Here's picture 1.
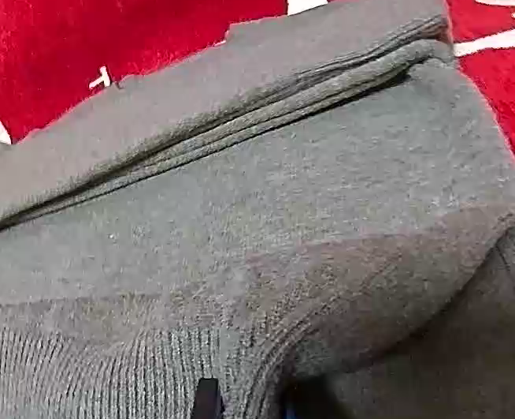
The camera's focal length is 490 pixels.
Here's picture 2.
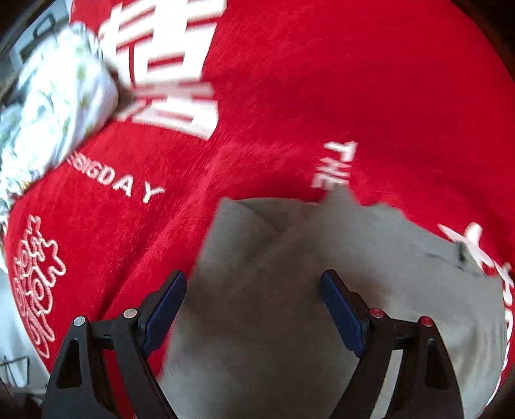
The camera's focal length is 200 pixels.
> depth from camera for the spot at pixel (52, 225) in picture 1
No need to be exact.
26 cm
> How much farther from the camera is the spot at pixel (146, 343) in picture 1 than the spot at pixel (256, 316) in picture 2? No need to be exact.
3 cm
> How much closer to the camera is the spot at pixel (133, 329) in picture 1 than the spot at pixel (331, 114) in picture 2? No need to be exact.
3 cm
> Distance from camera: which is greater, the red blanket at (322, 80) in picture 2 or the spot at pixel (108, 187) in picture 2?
the spot at pixel (108, 187) in picture 2
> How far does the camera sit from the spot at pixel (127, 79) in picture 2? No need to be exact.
25 cm
